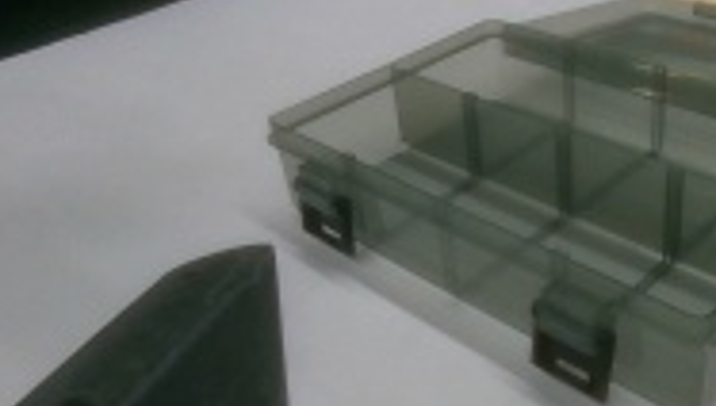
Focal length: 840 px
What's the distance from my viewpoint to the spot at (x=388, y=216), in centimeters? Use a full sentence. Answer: The z-distance from the camera to the spot at (x=388, y=216) is 29.6 centimeters.
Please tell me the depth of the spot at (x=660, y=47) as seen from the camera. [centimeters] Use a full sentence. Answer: The z-distance from the camera to the spot at (x=660, y=47) is 42.3 centimeters.
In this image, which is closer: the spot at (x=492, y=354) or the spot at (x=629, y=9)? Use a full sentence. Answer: Between the spot at (x=492, y=354) and the spot at (x=629, y=9), the lens is nearest to the spot at (x=492, y=354).
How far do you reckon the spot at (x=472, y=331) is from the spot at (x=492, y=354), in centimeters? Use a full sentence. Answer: The distance separating the spot at (x=472, y=331) and the spot at (x=492, y=354) is roughly 1.3 centimeters.
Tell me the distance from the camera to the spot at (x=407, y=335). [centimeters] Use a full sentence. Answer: The camera depth at the spot at (x=407, y=335) is 28.0 centimeters.
